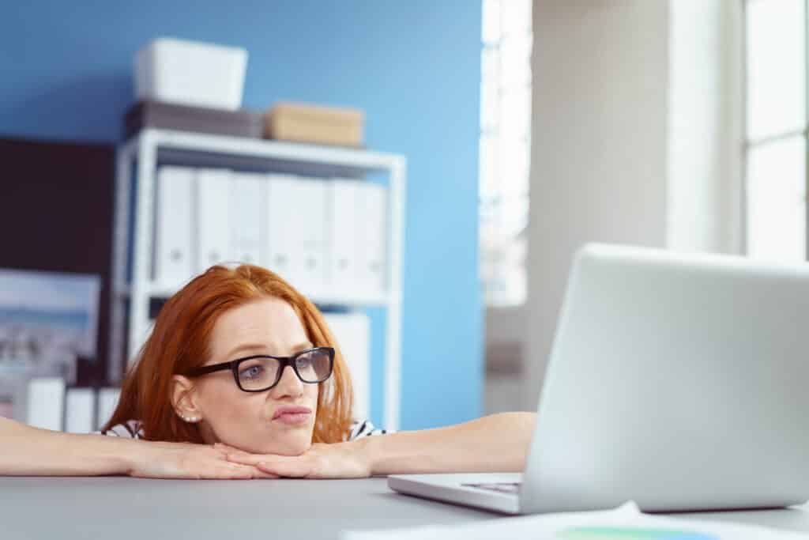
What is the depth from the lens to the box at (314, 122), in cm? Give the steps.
Edges: (264, 119), (363, 129)
Real size across the line of sight ≈ 28.7 cm
Size in the image = √((363 − 264)² + (129 − 119)²) = 100 px
Focal length ≈ 1240 px
Distance = focal length × real size ÷ size in the image = 1240 × 28.7 ÷ 100 = 355.9 cm
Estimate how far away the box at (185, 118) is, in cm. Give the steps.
Edges: (123, 118), (263, 118)
Real size across the line of sight ≈ 39.0 cm
Size in the image = 263 − 123 = 140 px
Distance = focal length × real size ÷ size in the image = 1240 × 39.0 ÷ 140 = 345.4 cm
